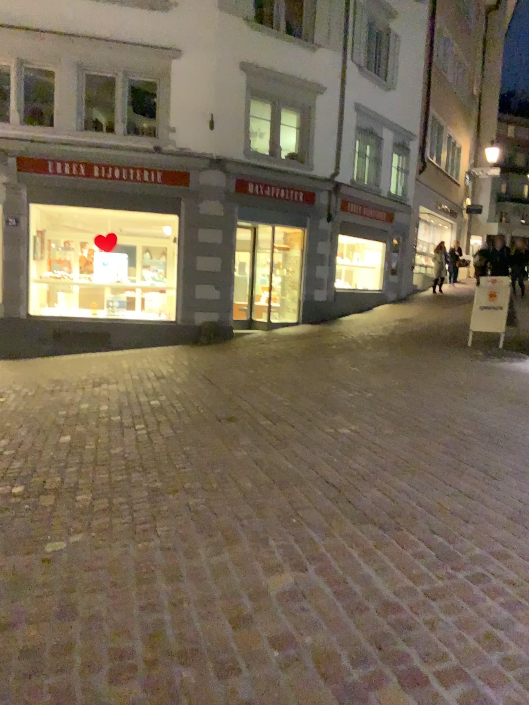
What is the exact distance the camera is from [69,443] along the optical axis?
485 centimetres

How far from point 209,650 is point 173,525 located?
107 centimetres

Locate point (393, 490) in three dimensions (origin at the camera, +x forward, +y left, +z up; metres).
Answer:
(3.35, -0.75, -0.84)

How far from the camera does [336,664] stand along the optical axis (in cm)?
189

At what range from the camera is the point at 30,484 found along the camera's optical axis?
3871 mm

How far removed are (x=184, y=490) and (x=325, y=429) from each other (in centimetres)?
157

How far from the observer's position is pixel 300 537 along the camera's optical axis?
2814 mm

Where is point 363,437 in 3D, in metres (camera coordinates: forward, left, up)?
(4.48, -0.77, -0.71)

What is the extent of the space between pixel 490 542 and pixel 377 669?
105 cm

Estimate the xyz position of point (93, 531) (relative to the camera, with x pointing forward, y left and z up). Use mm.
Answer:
(3031, 881, -970)

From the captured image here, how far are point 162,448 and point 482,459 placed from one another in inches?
91.5

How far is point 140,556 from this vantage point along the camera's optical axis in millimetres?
2709

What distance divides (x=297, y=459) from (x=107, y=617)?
200cm

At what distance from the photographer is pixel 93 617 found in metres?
2.24

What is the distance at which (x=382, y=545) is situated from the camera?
2674 mm

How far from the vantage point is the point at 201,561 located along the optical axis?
262cm

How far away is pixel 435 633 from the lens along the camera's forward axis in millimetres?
2000
